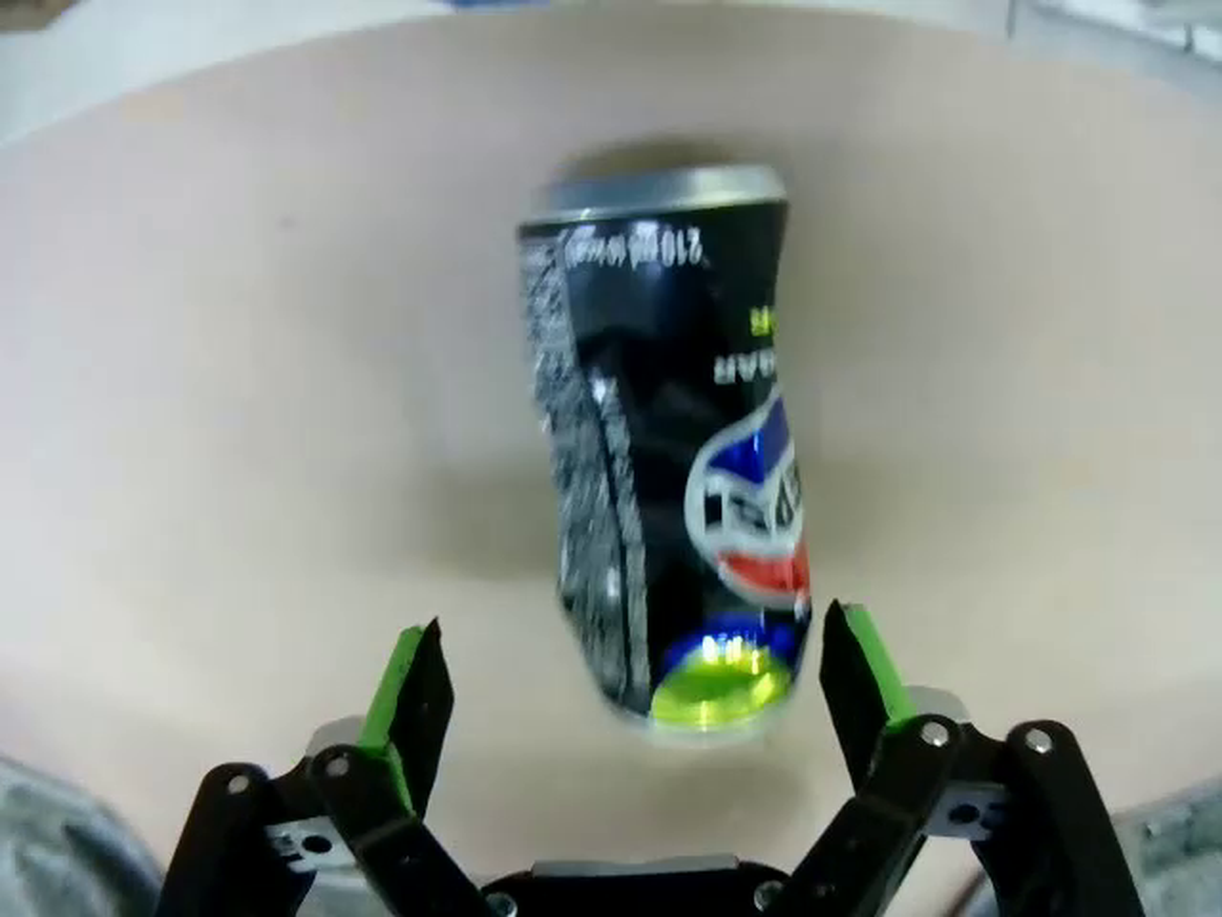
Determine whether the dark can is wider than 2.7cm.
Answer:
yes
